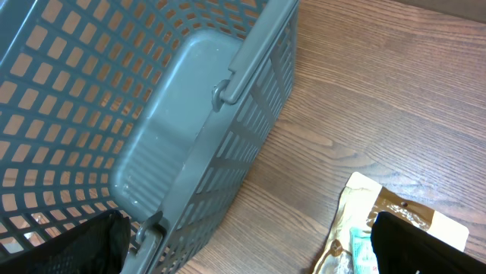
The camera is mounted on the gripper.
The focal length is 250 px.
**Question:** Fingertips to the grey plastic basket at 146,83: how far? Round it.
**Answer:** 41 centimetres.

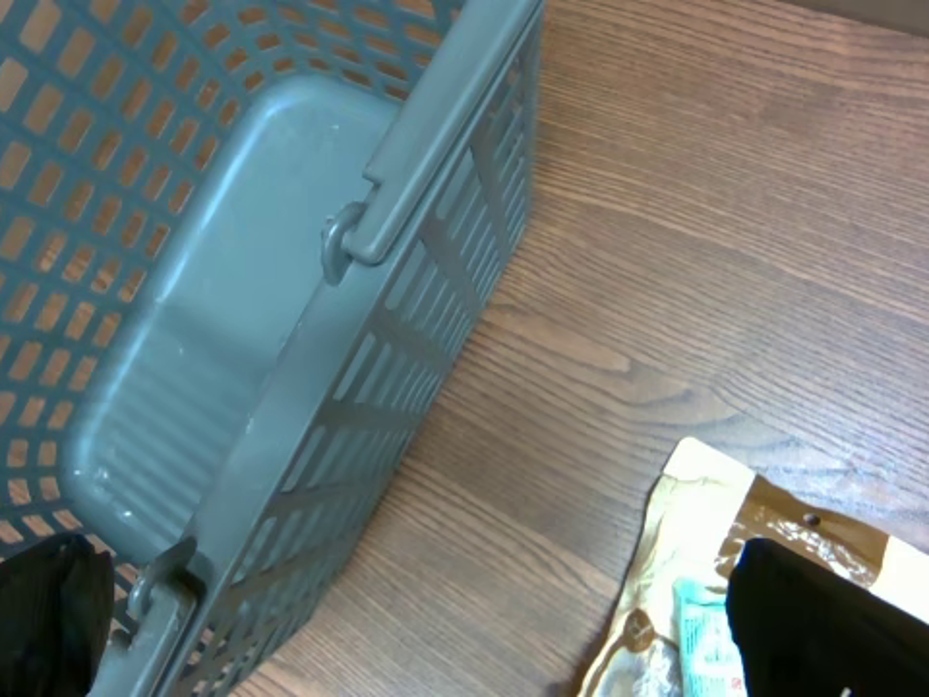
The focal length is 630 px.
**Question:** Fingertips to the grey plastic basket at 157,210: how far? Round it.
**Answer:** 41 centimetres.

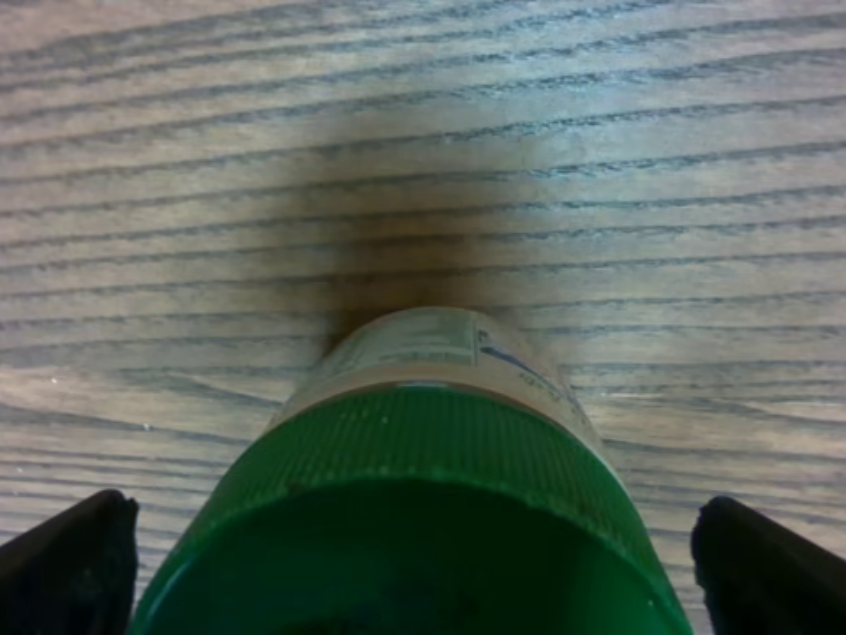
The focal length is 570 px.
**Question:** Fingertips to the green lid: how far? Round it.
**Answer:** 4 centimetres.

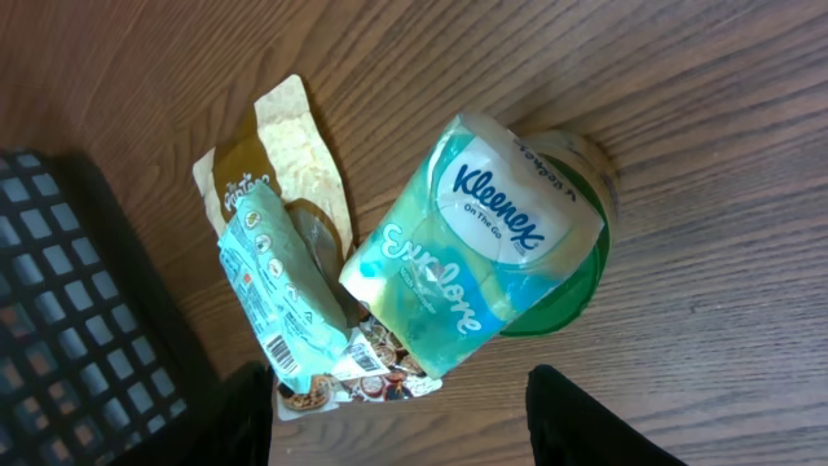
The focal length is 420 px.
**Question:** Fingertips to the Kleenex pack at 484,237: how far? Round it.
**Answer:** 4 centimetres.

